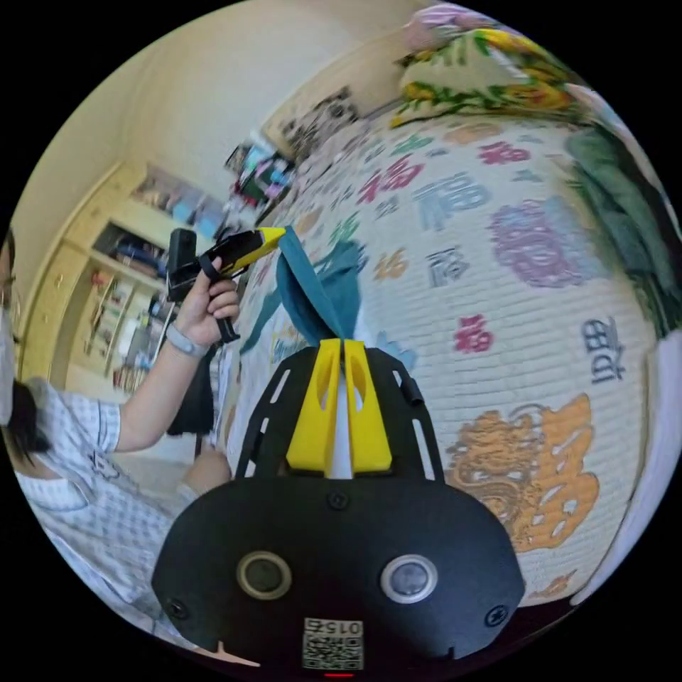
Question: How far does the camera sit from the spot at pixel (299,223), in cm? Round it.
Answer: 82

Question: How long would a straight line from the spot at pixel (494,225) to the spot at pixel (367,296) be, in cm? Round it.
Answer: 26

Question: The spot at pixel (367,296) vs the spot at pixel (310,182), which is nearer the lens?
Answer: spot at pixel (367,296)

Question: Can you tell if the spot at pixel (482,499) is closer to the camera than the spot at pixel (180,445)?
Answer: Yes

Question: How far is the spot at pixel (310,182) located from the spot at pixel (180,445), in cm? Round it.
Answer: 354

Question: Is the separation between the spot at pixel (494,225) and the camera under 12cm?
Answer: No

